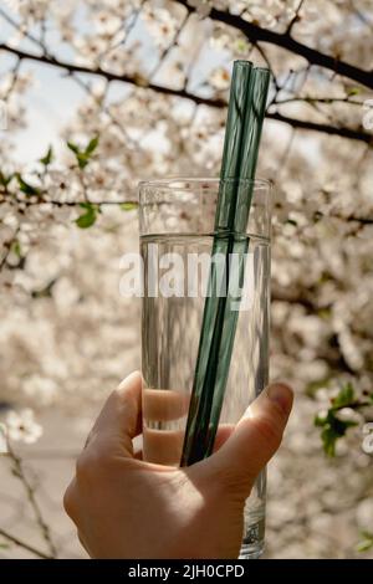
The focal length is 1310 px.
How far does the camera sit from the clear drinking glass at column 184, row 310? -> Around 55.0 cm
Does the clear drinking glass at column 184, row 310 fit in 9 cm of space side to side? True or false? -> True
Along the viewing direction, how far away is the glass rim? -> Around 57.5 cm
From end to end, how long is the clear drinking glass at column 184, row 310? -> Around 16.1 cm
